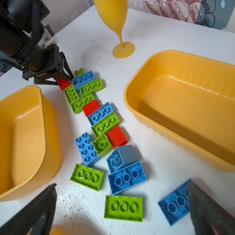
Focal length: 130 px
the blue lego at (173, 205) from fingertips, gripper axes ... Right by 0.08 m, down by 0.12 m and forward by 0.06 m.
